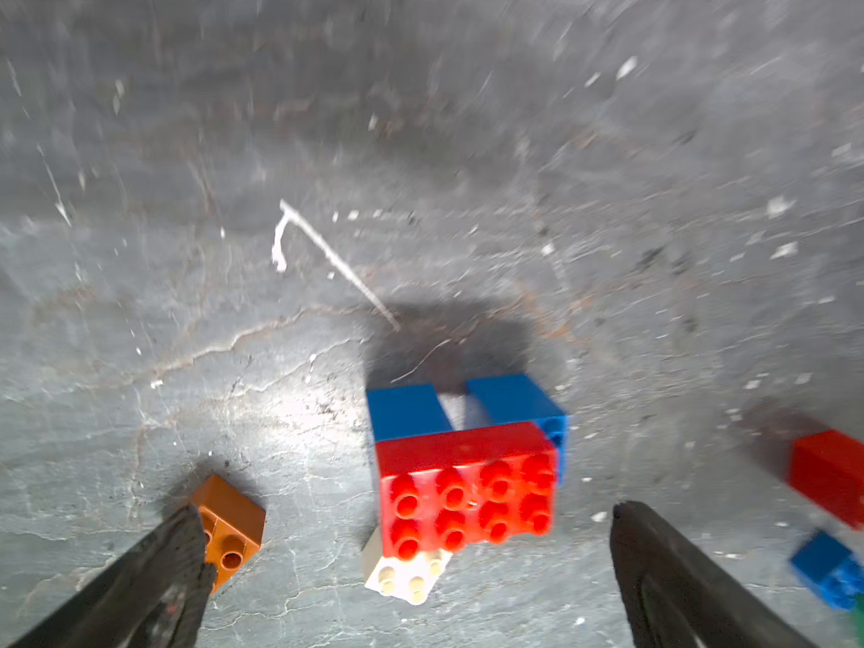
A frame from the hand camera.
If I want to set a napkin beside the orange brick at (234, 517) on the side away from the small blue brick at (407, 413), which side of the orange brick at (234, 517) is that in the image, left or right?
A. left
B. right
A
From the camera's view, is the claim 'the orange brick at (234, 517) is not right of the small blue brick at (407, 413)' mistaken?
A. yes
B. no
B
